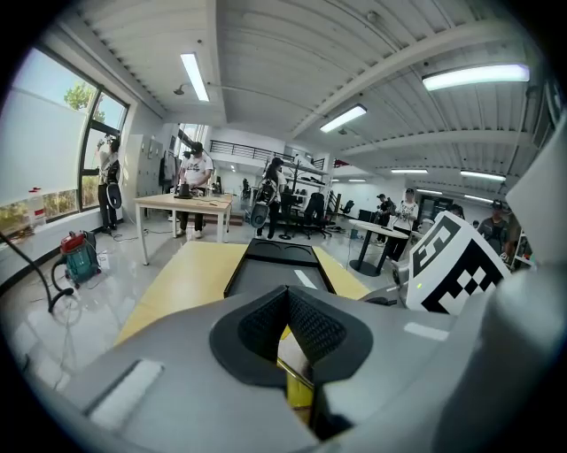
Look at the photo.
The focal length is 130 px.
**Where along the depth axis is pixel (236, 133), counting from the camera (feet)?**
The depth at pixel (236, 133) is 39.1 feet.

**Is pixel (382, 275) set back farther from the camera than pixel (314, 134)?**
No.

**Please tell me the depth of pixel (245, 126) as seen from the camera. Measure in feet.**
Looking through the camera, pixel (245, 126) is about 26.7 feet away.

**Between pixel (373, 266) and pixel (172, 182), which is at greater depth?**
As for pixel (373, 266) and pixel (172, 182), the farther away is pixel (172, 182).

**How far does the camera sit from pixel (315, 239) (feet)?**
In camera coordinates, pixel (315, 239) has a depth of 29.2 feet.

**Give the 3D distance separating pixel (382, 275) and pixel (315, 239). Measure in feet.**
Straight-line distance, pixel (382, 275) to pixel (315, 239): 15.2 feet.

**Determine the distance from pixel (314, 134) to pixel (373, 266). Measure in feet.**
Taking depth into account, pixel (314, 134) and pixel (373, 266) are 32.3 feet apart.

